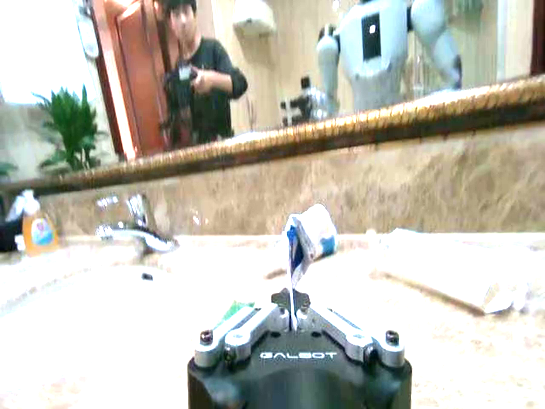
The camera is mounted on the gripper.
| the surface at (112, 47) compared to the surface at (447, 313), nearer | the surface at (447, 313) |
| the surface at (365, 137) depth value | 50.5 centimetres |
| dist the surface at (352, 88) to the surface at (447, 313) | 103.9 centimetres |
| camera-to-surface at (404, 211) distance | 49.7 centimetres |
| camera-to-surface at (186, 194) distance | 73.3 centimetres |
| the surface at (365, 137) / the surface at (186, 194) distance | 46.7 centimetres |
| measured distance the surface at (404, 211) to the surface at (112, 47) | 278.7 centimetres |
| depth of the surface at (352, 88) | 122.4 centimetres |
